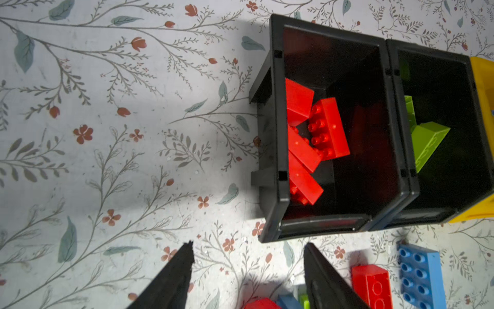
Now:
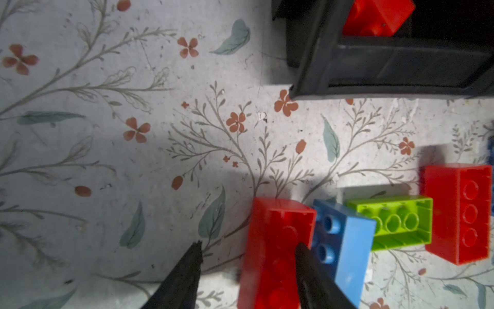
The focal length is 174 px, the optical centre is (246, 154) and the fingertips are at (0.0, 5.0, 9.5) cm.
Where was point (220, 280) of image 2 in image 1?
out of view
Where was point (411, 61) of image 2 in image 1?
[321, 224]
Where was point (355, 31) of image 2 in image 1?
[293, 201]
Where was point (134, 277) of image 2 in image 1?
out of view
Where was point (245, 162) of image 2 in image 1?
[233, 271]
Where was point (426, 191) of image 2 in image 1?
[354, 286]
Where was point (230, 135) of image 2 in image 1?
[224, 253]
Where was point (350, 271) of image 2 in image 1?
out of view
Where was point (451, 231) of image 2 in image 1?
out of view
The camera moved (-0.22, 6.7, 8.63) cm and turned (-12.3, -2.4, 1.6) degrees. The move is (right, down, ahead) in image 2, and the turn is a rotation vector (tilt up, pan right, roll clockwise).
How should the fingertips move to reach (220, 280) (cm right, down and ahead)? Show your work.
Match in image 1: out of view, so can't triangulate
Depth ≈ 11.2 cm
Right of the camera ≈ -1.7 cm
Down from the camera ≈ 7.6 cm
From the fingertips = (right, down, depth) - fingertips = (-1.7, 7.6, 11.2) - (0.0, 5.0, 9.5) = (-1.7, 2.6, 1.7) cm
Would closing now pinch that exact spot? no
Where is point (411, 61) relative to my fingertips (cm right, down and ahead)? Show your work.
Match in image 1: (321, 224)
Lens distortion: small, but non-square pixels can throw off triangulation
Depth ≈ 8.6 cm
Right of the camera ≈ 8.2 cm
Down from the camera ≈ -4.3 cm
From the fingertips = (right, down, depth) - fingertips = (8.2, -4.3, 8.6) - (0.0, 5.0, 9.5) = (8.2, -9.3, -0.9) cm
Would closing now pinch that exact spot? no
